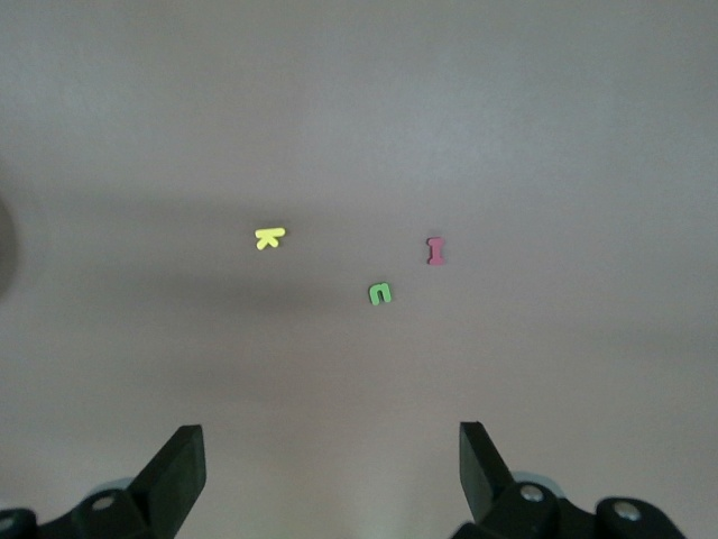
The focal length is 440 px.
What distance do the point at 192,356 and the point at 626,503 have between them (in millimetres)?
519

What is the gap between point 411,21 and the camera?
452 millimetres

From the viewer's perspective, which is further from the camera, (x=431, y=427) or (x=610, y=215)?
(x=431, y=427)

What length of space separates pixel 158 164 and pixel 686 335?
0.666 m

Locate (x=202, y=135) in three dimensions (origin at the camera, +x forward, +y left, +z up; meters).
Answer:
(0.476, 0.175, 0.150)

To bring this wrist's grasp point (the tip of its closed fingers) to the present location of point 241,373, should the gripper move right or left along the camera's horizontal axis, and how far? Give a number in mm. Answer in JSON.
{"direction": "left", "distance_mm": 139}

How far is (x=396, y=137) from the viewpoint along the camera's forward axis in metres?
0.479

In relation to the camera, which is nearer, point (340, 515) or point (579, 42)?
point (579, 42)

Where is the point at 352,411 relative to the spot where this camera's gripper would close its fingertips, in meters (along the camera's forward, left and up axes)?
(0.392, 0.000, -0.120)

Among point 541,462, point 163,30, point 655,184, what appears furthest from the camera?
point 541,462

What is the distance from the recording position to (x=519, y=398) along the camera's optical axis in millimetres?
555

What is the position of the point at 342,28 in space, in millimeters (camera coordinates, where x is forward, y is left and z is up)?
(453, 20, 255)

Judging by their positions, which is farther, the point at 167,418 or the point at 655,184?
the point at 167,418

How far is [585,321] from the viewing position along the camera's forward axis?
53.2 cm

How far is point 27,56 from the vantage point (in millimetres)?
455

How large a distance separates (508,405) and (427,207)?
0.913ft

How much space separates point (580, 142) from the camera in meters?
0.483

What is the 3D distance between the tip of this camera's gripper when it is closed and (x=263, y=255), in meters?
0.367

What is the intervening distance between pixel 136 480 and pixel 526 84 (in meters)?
0.499

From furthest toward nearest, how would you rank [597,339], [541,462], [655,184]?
[541,462], [597,339], [655,184]

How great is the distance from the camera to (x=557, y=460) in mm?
578

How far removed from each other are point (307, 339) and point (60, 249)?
0.308m

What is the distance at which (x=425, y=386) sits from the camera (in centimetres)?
54.9

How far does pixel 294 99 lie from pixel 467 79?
188mm

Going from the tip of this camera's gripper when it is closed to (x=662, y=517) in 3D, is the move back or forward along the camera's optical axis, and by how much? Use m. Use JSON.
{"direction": "back", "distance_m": 0.071}

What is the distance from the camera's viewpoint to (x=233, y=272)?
1.678ft

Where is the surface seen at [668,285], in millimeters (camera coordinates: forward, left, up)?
(523, -373, -18)
